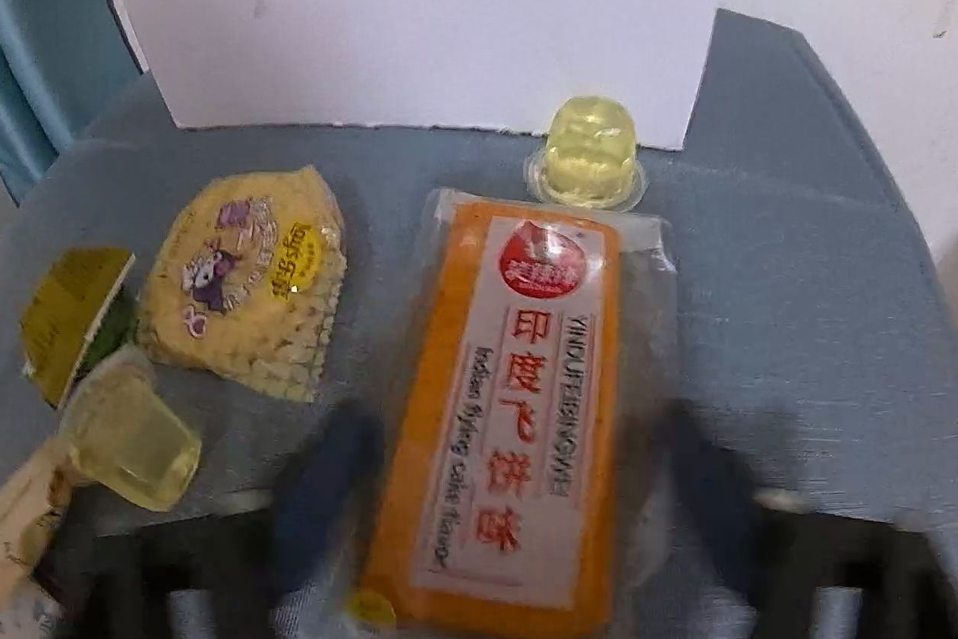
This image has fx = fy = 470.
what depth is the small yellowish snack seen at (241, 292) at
4.9 inches
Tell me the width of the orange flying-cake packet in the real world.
2.0 inches
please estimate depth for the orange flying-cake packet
3.6 inches
